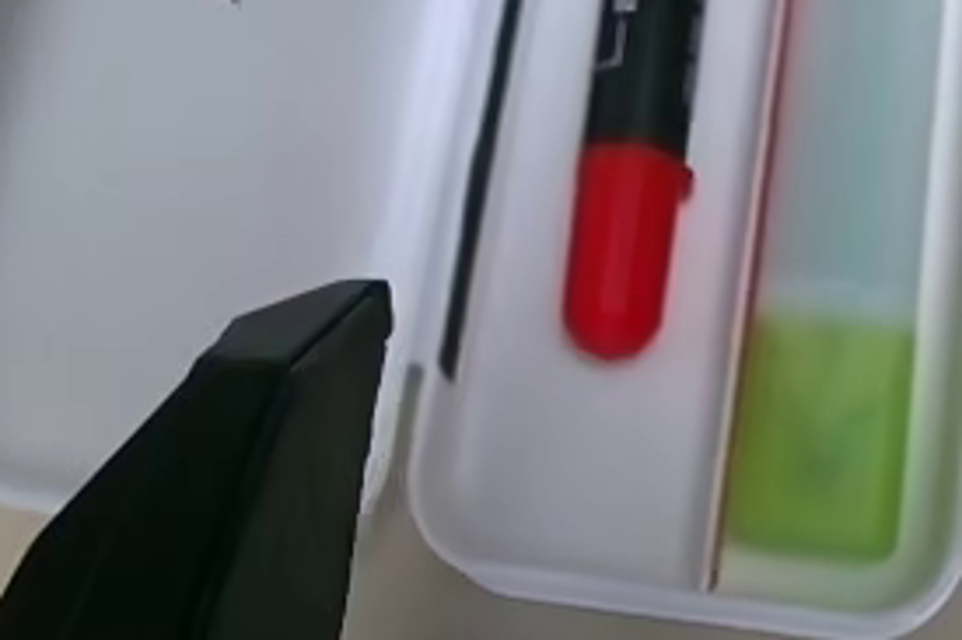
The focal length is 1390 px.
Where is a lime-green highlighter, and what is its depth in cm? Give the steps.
Location: (816, 456)
Edges: (766, 213), (922, 231)
Apparent span = sqrt((922 - 766)^2 + (231 - 213)^2) = 157 px
Physical span ≈ 2.5 cm
Distance = focal length * physical span / apparent span = 1390 * 2.5 / 157 = 22.1 cm
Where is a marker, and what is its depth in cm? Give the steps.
Location: (631, 183)
Edges: (603, 9), (701, 20)
Apparent span = sqrt((701 - 603)^2 + (20 - 9)^2) = 99 px
Physical span ≈ 1.6 cm
Distance = focal length * physical span / apparent span = 1390 * 1.6 / 99 = 22.5 cm
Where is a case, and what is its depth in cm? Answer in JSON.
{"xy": [257, 8], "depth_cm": 19.9}
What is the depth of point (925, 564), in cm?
20.9
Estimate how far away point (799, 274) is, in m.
0.221
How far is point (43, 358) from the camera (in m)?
0.166
